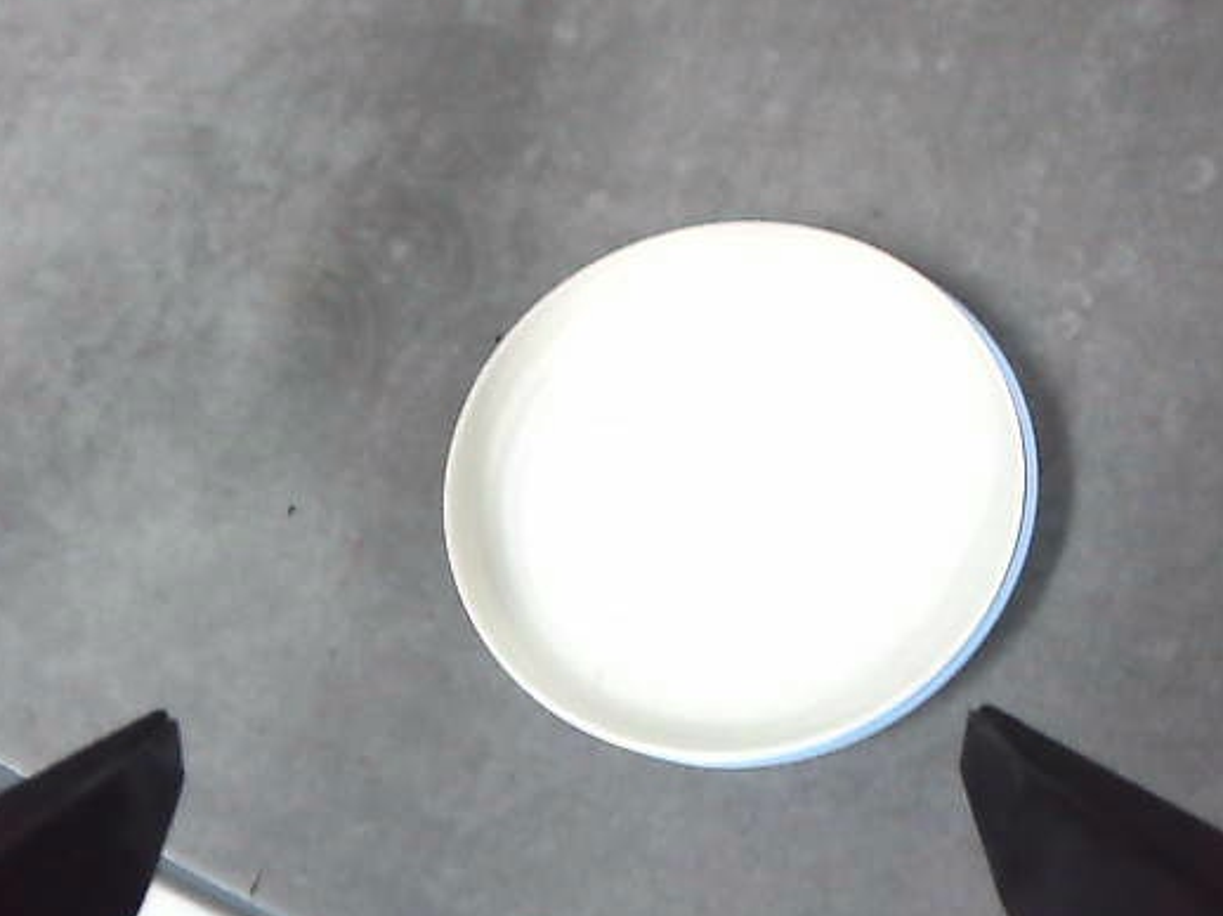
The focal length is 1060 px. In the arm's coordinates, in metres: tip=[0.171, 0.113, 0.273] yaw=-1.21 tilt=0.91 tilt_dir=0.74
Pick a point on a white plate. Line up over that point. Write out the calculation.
White plate: pixel (740, 489)
Going straight down, the gripper lands at: (918, 914)
Offset right in the image ≈ -0.042 m
Offset up in the image ≈ 0.145 m
Image right, in the arm's axes = (cos(yaw), sin(yaw)) = (cos(-1.21), sin(-1.21)) = (0.353, -0.936)
Image up, in the arm's axes = (-sin(yaw), cos(yaw)) = (0.936, 0.353)
Move = offset right · image right + offset up · image up = -0.042 · (0.353, -0.936) + 0.145 · (0.936, 0.353) = (0.121, 0.090) m
Target = tip + move = (0.171, 0.113) + (0.121, 0.090) = (0.292, 0.203) m
Distance to move = √(0.121² + 0.090²) = 0.151 m
Lined up already (within 0.02 m)? 0.151 ≥ 0.02, so no
